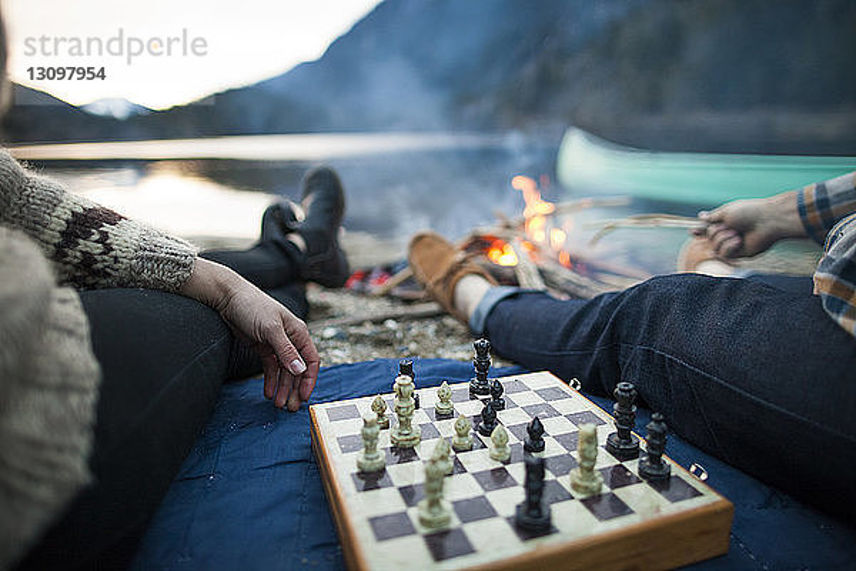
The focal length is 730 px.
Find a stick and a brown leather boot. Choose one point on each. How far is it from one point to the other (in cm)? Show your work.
Stick: pixel (381, 316), depth ≈ 150.8 cm
Brown leather boot: pixel (441, 269), depth ≈ 145.8 cm
Gap across the image ≈ 15.5 cm
Depth gap = 150.8 - 145.8 = 5.0 cm
Straight-line distance = √(gap across the image² + depth gap²) = √(15.5² + 5.0²) = 16.3 cm
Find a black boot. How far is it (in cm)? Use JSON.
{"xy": [314, 227], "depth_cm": 160.2}
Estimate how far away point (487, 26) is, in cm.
216.9
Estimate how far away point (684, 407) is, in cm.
87.7
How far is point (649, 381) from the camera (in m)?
0.912
